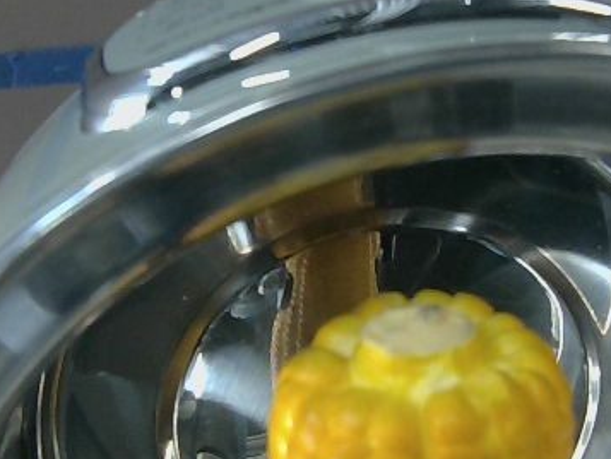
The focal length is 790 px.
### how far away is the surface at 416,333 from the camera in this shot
12.3 cm

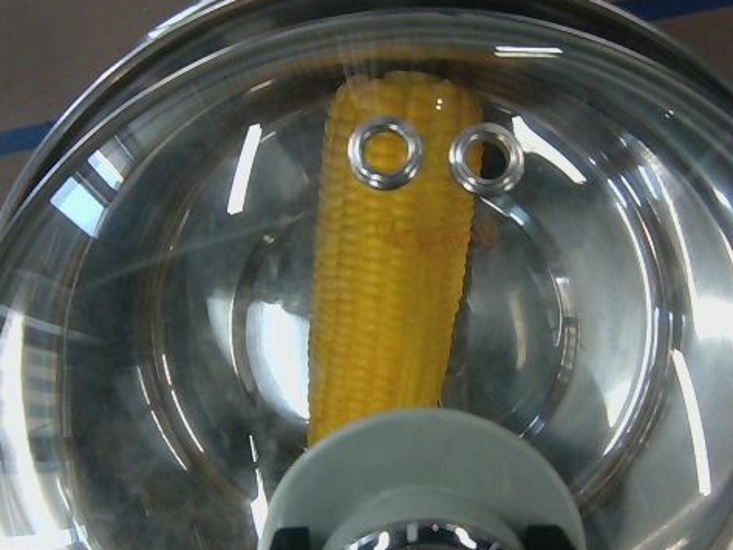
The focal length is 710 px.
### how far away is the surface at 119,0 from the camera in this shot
29.9 cm

